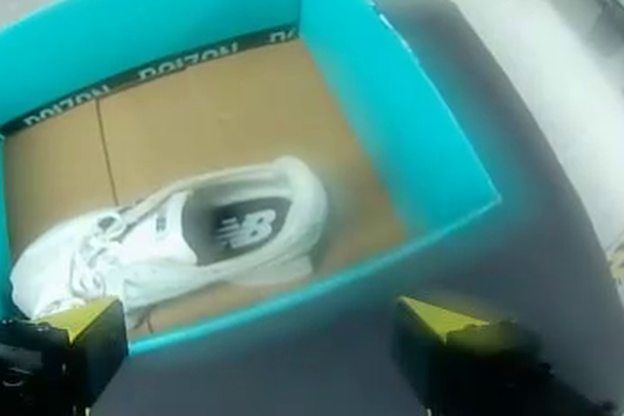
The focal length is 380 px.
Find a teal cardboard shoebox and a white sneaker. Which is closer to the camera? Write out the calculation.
Teal cardboard shoebox: pixel (400, 120), depth ~ 28.2 cm
White sneaker: pixel (178, 235), depth ~ 22.6 cm
Depths: 22.6 < 28.2
Closer: white sneaker
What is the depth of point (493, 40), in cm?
144.2
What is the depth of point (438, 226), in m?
0.278
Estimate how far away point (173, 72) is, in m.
0.412
